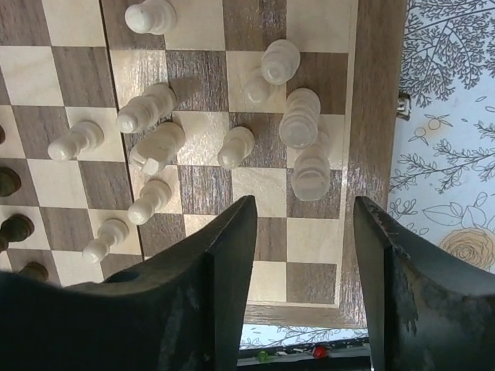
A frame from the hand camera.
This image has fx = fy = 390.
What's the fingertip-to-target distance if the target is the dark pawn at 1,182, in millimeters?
Approximately 179 mm
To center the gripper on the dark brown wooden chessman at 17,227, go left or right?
Left
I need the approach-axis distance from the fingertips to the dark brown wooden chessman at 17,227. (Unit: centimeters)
Approximately 3.4 cm
